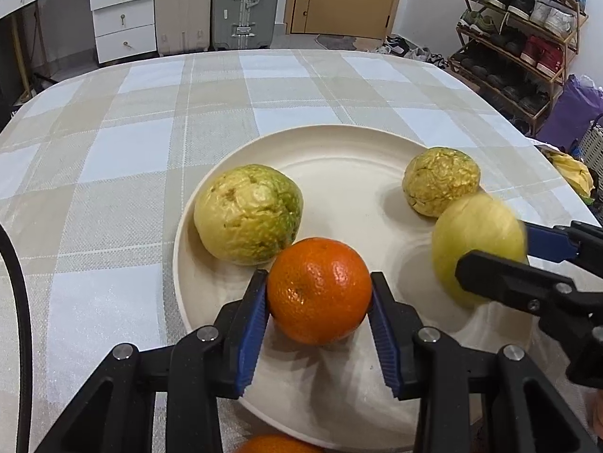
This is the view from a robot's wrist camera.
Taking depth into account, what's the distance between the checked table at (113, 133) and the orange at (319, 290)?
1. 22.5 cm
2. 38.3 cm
1.
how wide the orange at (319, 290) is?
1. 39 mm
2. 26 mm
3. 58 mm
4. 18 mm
1.
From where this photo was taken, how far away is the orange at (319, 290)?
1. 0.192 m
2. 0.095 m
2.
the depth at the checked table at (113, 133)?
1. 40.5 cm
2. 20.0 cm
2.
